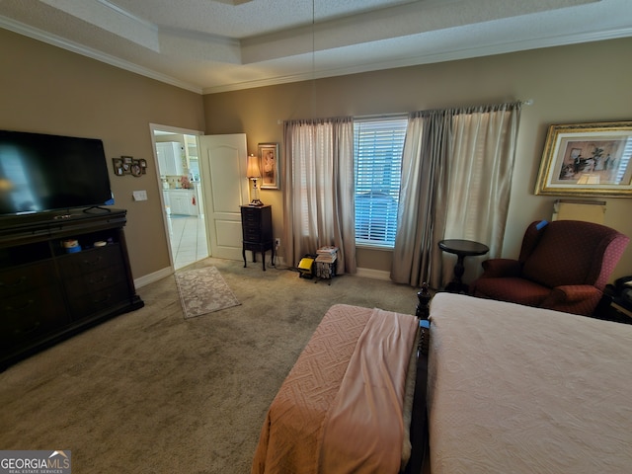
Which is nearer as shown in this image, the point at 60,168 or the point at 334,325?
the point at 334,325

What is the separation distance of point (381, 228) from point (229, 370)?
2551 mm

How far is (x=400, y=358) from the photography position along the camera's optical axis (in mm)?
1296

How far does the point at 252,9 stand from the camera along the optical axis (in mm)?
2352

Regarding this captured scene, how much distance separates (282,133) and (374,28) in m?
1.75

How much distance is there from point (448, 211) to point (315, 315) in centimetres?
205

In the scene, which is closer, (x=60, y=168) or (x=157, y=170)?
(x=60, y=168)

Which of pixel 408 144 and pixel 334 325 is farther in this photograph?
pixel 408 144

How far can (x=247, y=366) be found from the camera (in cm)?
205

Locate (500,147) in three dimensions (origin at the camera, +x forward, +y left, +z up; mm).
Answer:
(2748, -2039, 990)

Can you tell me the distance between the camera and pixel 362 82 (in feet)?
10.5

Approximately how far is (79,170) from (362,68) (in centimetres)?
341

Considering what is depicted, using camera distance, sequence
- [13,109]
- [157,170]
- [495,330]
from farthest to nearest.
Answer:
[157,170], [13,109], [495,330]

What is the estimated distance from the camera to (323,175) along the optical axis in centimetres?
355

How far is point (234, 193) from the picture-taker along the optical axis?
13.9ft

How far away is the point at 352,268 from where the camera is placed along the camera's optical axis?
3.72 meters

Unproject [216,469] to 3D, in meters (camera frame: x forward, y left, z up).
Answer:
(1.34, 0.53, -1.25)

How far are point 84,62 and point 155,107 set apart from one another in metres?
0.82

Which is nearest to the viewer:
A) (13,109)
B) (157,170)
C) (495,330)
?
(495,330)

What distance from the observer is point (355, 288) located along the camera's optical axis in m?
3.37

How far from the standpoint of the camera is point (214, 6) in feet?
7.65

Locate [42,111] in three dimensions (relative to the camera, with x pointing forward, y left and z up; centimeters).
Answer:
(241, 265, 122)

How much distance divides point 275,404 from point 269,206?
126 inches
